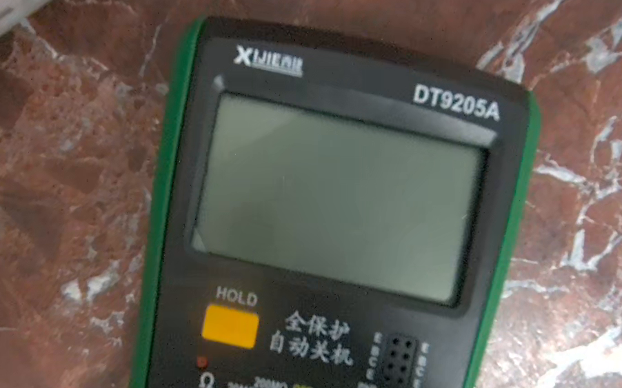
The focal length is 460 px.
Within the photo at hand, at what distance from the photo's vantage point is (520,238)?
0.144 m

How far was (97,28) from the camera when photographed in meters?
0.128

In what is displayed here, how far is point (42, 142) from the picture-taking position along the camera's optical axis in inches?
5.02

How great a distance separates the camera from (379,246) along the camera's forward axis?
0.110m

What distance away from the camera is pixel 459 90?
0.112 m

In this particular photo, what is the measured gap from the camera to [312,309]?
0.345ft

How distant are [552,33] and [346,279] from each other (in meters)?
0.089

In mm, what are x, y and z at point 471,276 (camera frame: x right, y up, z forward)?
(36, -18, 112)

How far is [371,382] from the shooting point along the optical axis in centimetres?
10.6

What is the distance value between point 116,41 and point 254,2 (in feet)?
0.131

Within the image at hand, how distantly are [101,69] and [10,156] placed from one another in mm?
36

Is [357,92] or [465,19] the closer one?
[357,92]

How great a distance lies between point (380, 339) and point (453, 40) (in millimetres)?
81

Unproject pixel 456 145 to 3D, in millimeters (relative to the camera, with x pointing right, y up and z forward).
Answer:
(33, 10, 114)

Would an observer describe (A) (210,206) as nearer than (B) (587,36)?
Yes

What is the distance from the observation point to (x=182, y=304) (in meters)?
0.101

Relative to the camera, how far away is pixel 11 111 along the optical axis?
0.126 metres

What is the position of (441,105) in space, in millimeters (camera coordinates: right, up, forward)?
(28, 18, 111)

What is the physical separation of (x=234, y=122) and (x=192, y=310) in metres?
0.042

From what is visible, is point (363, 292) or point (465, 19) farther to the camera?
point (465, 19)
